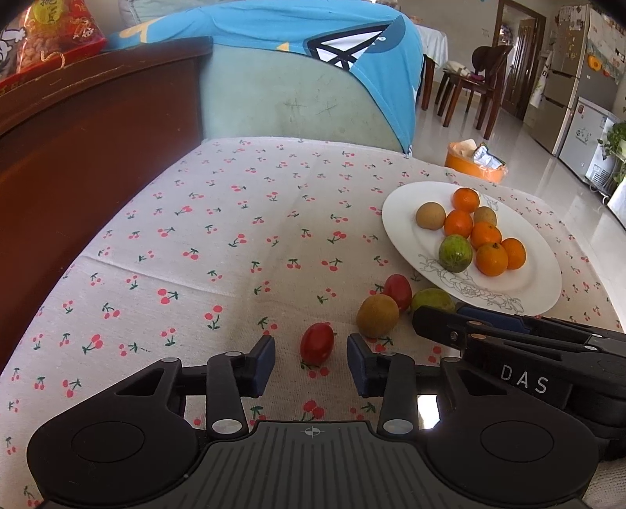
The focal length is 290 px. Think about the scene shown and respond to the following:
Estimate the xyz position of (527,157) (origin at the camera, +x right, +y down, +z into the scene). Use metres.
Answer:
(1.740, -0.933, 1.781)

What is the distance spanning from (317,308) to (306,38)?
0.341 metres

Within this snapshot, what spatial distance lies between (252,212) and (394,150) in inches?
9.55

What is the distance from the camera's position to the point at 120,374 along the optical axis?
145mm

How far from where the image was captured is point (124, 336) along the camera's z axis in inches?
6.46

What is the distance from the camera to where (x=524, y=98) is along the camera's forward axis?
9.468ft

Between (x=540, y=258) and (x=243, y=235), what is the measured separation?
0.993 ft

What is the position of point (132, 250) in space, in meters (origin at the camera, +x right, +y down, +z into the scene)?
(-0.156, -0.018, 0.218)

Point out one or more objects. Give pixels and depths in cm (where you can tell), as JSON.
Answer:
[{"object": "red tomato", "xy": [317, 343], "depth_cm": 16.3}, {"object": "cherry-print cloth", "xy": [219, 243], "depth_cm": 23.5}, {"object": "brown fruit", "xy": [378, 315], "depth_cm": 17.6}, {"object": "green fruit", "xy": [430, 300]}, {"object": "white plate", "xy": [407, 212], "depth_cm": 28.0}]

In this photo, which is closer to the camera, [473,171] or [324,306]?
[324,306]

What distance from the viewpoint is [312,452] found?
5.3cm

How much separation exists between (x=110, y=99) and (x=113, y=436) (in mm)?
306

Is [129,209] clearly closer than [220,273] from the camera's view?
No

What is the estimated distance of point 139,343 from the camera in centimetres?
16.3

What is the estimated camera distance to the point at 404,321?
19.5 centimetres

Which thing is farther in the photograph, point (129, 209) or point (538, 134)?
point (538, 134)

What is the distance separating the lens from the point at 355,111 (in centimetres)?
35.6

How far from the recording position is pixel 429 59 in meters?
1.784
